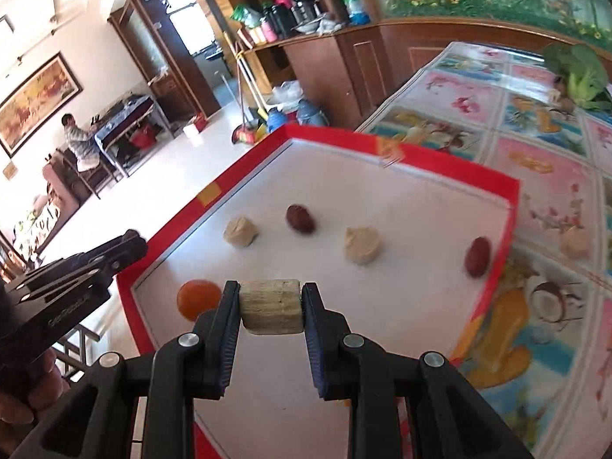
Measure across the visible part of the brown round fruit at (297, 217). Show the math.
Actual size ≈ 2.6 cm
Edges: (290, 205), (308, 233)
Size in the image = sqrt((308 - 290)^2 + (233 - 205)^2) = 33 px
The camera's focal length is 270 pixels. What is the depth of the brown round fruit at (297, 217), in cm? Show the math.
Depth = focal length * actual size / size in the image = 270 * 2.6 / 33 = 21.3 cm
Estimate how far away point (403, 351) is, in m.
0.12
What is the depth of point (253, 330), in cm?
11.1
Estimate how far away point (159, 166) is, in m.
2.76
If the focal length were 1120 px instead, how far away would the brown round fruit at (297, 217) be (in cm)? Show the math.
Depth = focal length * actual size / size in the image = 1120 * 2.6 / 33 = 88.2 cm
